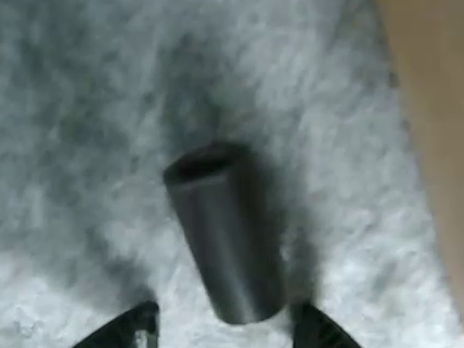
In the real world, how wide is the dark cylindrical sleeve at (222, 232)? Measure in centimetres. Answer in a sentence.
The dark cylindrical sleeve at (222, 232) has a width of 1.6 cm.
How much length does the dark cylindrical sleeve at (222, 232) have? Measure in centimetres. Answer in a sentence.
The length of the dark cylindrical sleeve at (222, 232) is about 3.7 cm.
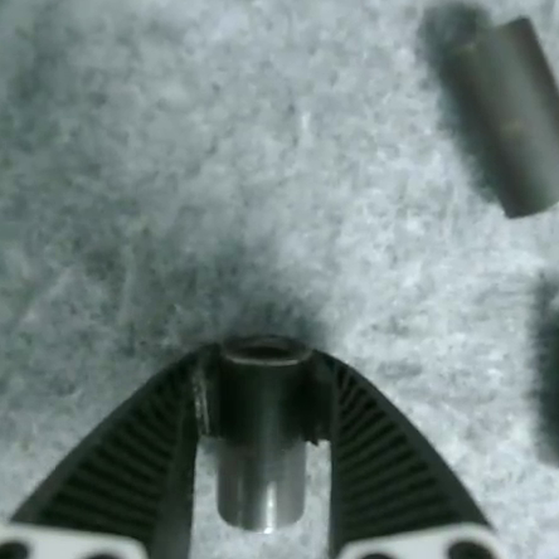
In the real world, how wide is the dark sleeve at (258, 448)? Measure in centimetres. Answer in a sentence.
The dark sleeve at (258, 448) has a width of 1.8 cm.
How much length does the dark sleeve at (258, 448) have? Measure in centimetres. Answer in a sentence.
The length of the dark sleeve at (258, 448) is about 3.7 cm.
